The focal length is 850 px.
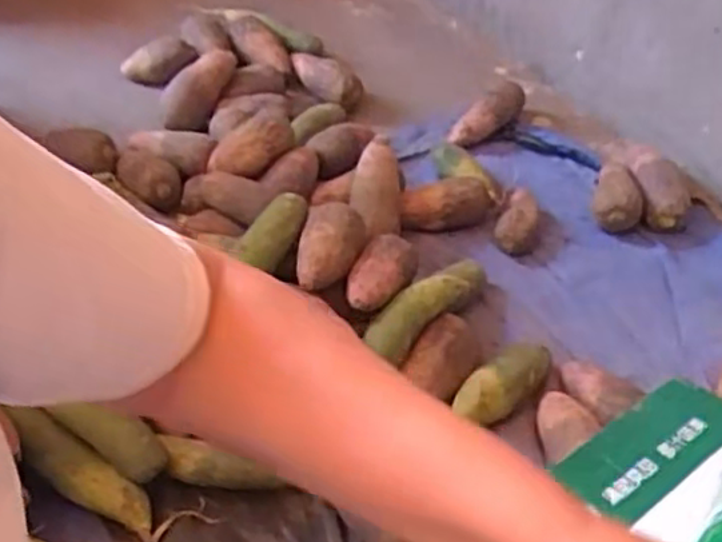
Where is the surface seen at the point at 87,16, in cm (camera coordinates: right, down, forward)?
(-54.0, -50.1, 168.3)

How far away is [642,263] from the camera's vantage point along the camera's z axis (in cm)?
128.1

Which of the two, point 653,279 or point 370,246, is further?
point 653,279

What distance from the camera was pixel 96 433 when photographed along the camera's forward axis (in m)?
0.884

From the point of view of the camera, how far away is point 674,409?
0.934 meters

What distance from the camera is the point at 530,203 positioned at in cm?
132.0

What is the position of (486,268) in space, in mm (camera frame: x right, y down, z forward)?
(185, -3, 1255)

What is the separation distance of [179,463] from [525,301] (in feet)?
1.855

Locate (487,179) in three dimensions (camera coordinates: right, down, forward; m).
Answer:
(0.199, -0.143, 1.339)

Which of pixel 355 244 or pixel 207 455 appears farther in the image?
pixel 355 244

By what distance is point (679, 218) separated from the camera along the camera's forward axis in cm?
131.3

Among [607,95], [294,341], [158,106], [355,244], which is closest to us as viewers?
[294,341]

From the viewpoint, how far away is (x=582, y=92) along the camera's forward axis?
5.230 feet

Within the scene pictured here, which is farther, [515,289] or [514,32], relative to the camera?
[514,32]

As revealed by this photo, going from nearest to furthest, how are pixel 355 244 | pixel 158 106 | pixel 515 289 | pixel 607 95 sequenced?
pixel 355 244 → pixel 515 289 → pixel 158 106 → pixel 607 95

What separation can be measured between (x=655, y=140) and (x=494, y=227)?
42.3 cm

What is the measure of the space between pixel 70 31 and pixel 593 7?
1000 millimetres

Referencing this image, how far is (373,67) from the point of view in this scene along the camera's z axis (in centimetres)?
181.9

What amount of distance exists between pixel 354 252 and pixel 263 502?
0.329 metres

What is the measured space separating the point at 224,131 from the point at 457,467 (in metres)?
1.031

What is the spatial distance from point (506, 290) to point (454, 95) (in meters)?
0.635

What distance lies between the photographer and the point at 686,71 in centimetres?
139.7

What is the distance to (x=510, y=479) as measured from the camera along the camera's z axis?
330mm
